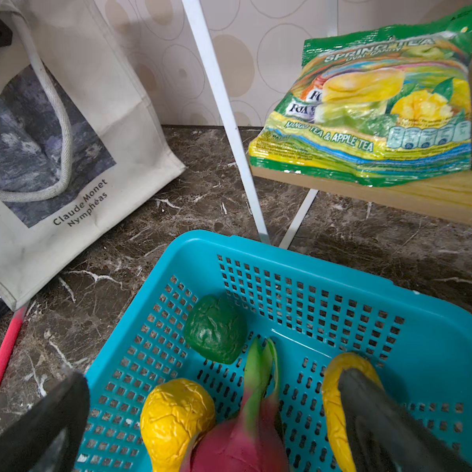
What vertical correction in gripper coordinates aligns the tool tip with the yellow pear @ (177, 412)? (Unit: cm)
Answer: down: 14.5
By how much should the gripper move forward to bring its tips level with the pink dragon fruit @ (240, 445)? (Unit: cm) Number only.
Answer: 4.1
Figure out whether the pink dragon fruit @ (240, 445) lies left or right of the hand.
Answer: right
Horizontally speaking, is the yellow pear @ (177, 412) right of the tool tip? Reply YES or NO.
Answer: NO
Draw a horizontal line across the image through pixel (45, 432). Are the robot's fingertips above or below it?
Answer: above
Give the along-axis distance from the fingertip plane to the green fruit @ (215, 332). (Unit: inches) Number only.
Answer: 4.9
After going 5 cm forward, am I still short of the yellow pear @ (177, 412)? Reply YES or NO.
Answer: YES
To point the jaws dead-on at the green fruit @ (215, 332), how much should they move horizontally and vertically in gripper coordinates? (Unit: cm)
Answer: right: 0.3, then down: 10.7
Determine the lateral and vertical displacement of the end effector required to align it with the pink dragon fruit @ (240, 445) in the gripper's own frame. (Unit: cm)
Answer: right: 1.9, then down: 12.2
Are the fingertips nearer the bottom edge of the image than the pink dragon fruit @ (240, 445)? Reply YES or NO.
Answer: NO
